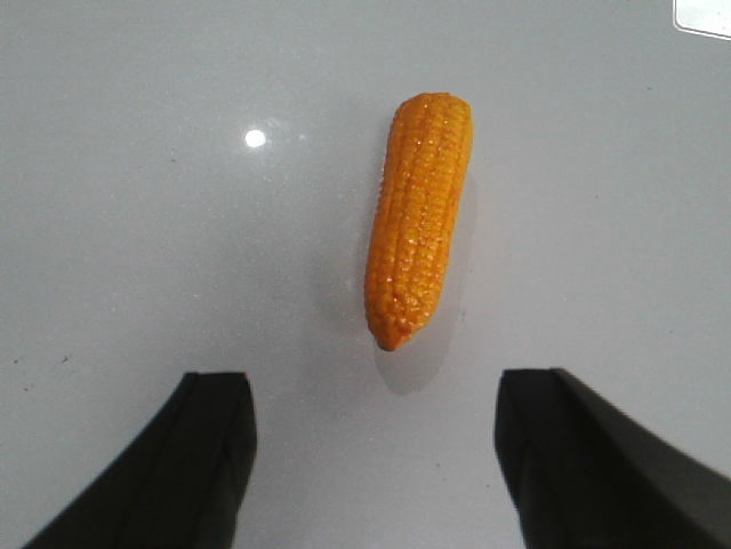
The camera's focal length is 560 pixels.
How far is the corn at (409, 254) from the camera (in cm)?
28.5
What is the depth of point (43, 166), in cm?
31.6
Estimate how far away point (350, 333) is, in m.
0.29
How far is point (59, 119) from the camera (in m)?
0.33
